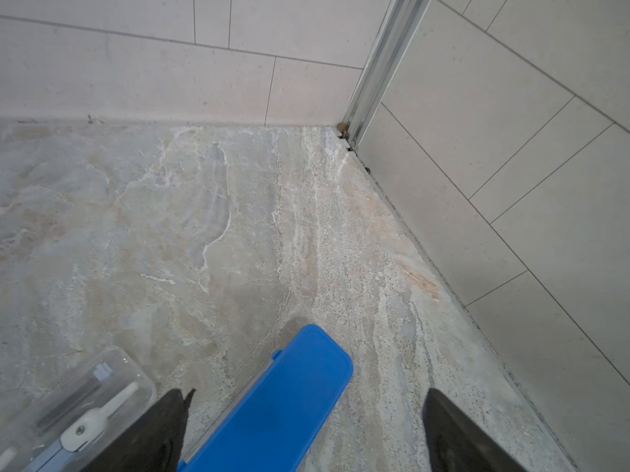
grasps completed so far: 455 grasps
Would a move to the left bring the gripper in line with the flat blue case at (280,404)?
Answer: yes
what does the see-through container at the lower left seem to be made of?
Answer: clear plastic
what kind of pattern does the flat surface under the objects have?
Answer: it has a streaky, marbled pattern with wavy veins in grey, beige and white.
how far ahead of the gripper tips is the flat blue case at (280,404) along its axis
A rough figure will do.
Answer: roughly 0.05 m
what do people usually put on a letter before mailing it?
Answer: a postage stamp
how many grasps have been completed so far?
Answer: 455 grasps have been completed so far.
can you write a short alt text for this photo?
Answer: a blue case and a clear container sit on a stone-look surface beside pale tiled walls.
